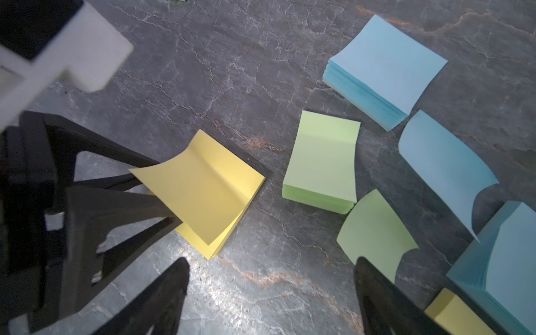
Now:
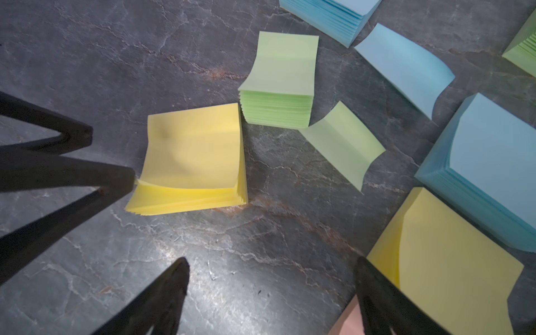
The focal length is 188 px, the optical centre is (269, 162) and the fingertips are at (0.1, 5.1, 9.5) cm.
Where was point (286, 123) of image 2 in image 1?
[321, 206]
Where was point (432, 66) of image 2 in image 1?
[475, 167]
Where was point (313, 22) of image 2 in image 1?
[355, 102]
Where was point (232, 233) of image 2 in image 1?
[262, 305]
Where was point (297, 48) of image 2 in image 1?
[338, 132]
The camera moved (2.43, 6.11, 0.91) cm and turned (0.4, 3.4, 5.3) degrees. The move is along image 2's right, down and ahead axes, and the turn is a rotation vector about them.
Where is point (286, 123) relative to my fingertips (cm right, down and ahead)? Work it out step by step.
Same point in image 1: (321, 206)
Lens distortion: small
With the camera's turn undone = (321, 206) rotated by (-0.4, -3.4, -5.3) degrees = (313, 202)
Shift in y = 202 − 123 = 79 px
Pixels from centre = 202 − 162 = 40 px
Depth = (focal length × move down − pixels from centre × move ahead) ÷ shift = (188 × 6.11 − 40 × 0.91) ÷ 79 = (1148.68 − 36.4) ÷ 79 = 1112.28 ÷ 79 = 14.1 cm
Right of the camera = (x − centre x) × depth ÷ focal length = (286 − 269) × 14.1 ÷ 188 = 1.3 cm
Down from the camera = (y − centre y) × depth ÷ focal length = (123 − 162) × 14.1 ÷ 188 = -2.9 cm
From the fingertips = (right, down, depth) − fingertips = (1.3, -2.9, 14.1) − (0.1, 5.1, 9.5) = (1.2, -8.0, 4.6) cm
Between the fingers? no
